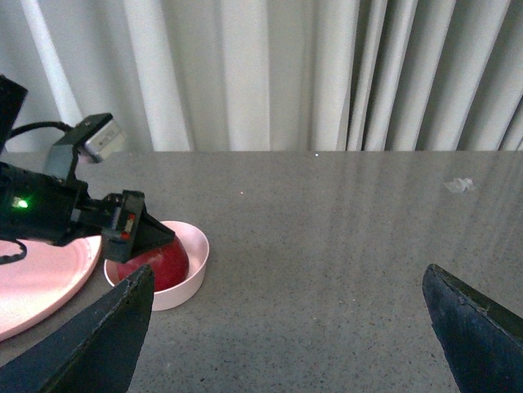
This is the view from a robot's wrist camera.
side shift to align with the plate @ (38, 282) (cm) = left 28
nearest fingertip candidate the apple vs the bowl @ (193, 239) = apple
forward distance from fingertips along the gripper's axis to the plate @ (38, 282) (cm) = 22
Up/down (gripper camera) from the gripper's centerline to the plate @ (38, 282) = down
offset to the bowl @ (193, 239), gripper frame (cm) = left 10 / down 18 / forward 26
